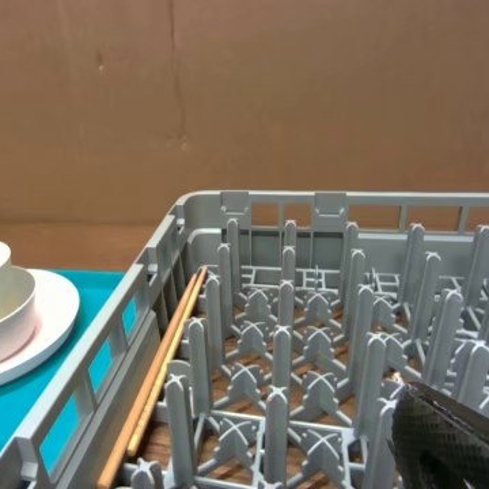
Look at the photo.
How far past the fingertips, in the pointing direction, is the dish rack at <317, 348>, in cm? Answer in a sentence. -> The axial distance from the jaws to the dish rack at <317, 348> is 21.1 cm.
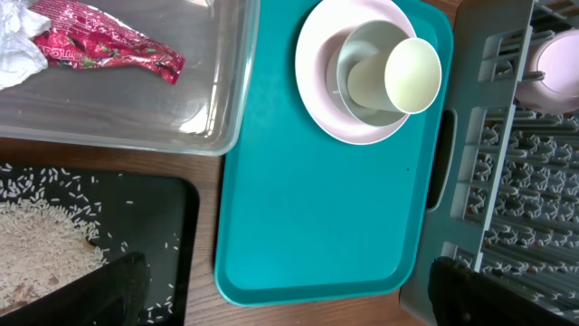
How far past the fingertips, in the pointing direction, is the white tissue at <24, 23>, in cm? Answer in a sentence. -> The axial distance from the jaws to the white tissue at <24, 23> is 16.4 cm.
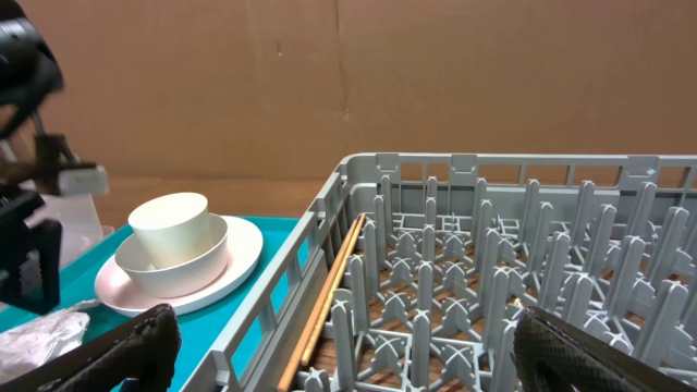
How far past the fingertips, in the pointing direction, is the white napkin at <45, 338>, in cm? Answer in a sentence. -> The axial distance from the jaws to the white napkin at <45, 338> is 16.0 cm.
